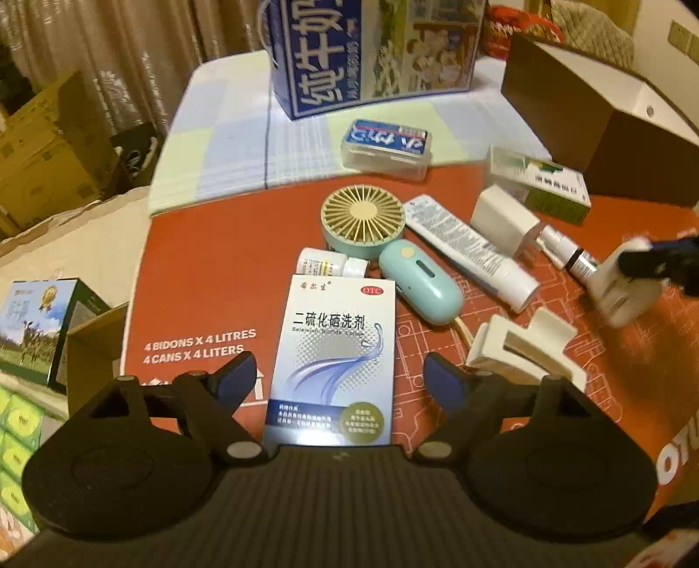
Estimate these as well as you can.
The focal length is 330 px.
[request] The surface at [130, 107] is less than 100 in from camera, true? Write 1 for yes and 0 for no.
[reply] 1
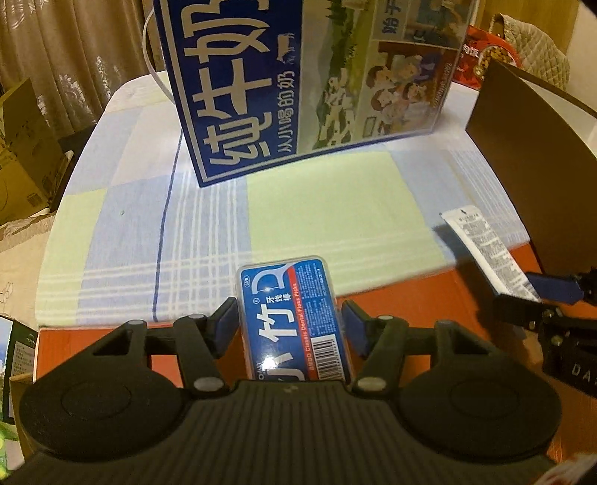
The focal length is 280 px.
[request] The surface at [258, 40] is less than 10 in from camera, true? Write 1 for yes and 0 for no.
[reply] 1
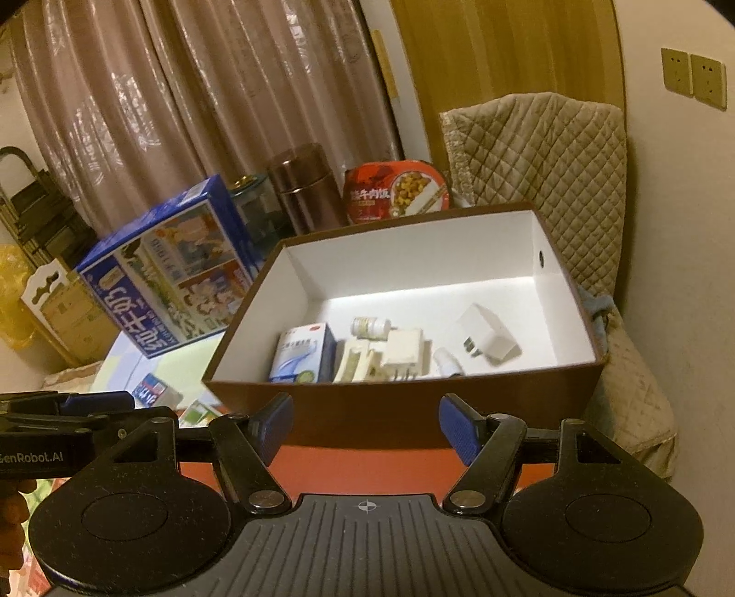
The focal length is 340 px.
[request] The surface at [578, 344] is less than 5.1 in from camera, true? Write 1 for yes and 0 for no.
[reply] 0
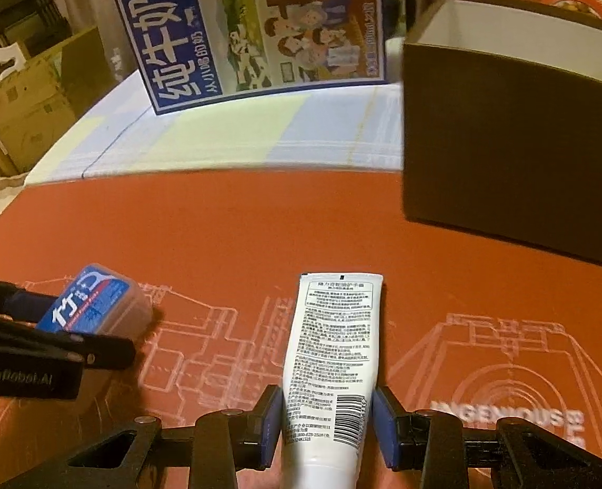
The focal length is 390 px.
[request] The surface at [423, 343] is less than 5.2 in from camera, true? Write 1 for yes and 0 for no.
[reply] 0
